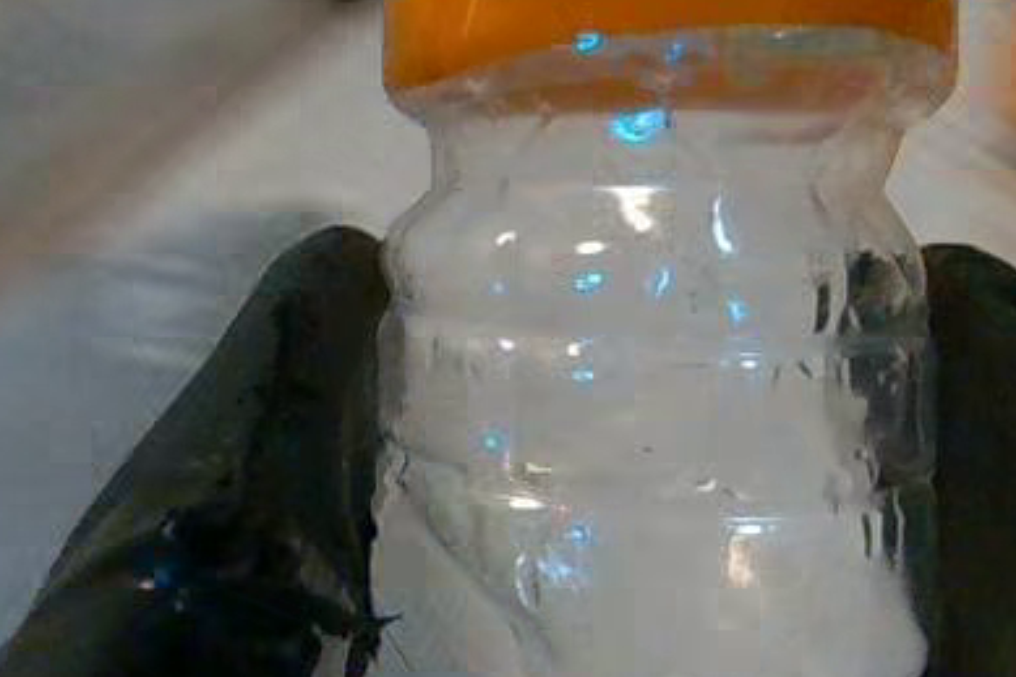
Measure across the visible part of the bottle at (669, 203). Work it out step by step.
True span ≈ 3.7 cm
Endpoints: (425, 198), (892, 209)
Span in pixels = √((892 - 425)² + (209 - 198)²) = 467 px
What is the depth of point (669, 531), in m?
0.078
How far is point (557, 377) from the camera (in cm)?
7.9
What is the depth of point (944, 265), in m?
0.087
